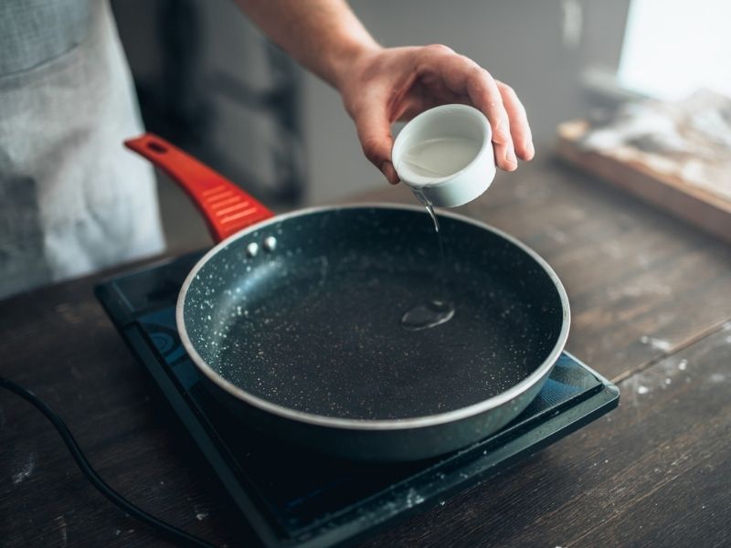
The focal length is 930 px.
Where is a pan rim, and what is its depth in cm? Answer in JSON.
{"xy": [373, 422], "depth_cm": 53.7}
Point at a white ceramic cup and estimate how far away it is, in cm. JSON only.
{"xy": [446, 155], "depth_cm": 67.4}
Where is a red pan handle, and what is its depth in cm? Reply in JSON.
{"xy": [203, 186], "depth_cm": 75.6}
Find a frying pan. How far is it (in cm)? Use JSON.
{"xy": [345, 321], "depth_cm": 70.7}
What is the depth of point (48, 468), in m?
0.630
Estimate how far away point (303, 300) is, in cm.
73.5
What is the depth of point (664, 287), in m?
0.813
